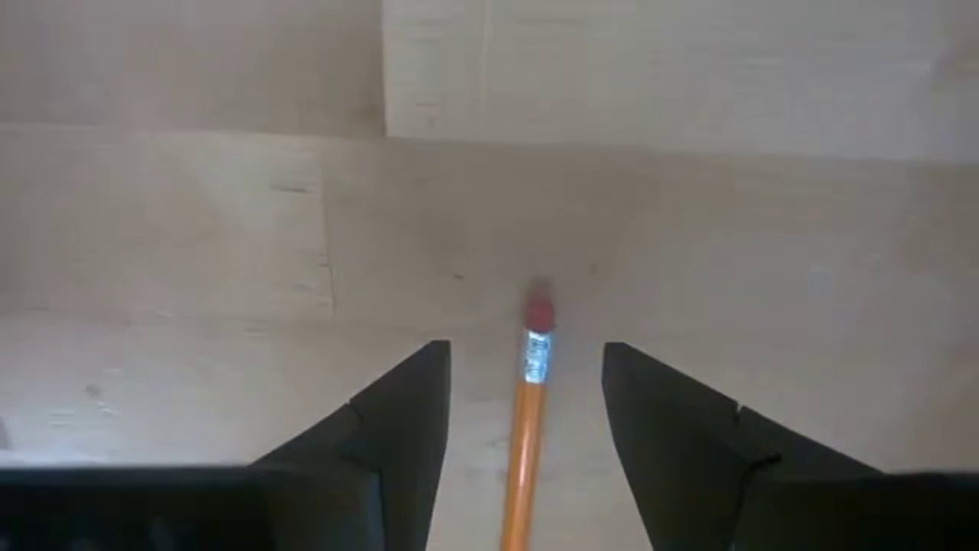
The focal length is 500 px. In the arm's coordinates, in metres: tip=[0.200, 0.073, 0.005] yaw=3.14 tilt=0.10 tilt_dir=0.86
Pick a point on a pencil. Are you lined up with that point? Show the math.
Pencil: at (526, 436)
Spot straight below the gripper: (535, 341)
Gap right in the image ≈ -0.001 m
Gap up in the image ≈ -0.026 m
Image right, in the arm's axes = (cos(yaw), sin(yaw)) = (cos(3.14), sin(3.14)) = (-1.000, 0.002)
Image up, in the arm's axes = (-sin(yaw), cos(yaw)) = (-0.002, -1.000)
Move = gap right × image right + gap up × image up = -0.001 × (-1.000, 0.002) + (-0.026) × (-0.002, -1.000) = (0.001, 0.026) m
Goal = tip + move = (0.200, 0.073) + (0.001, 0.026) = (0.201, 0.099) m
Distance to move = √(0.001² + 0.026²) = 0.026 m
Lined up (within 0.02 m)? 0.026 ≥ 0.02, so no
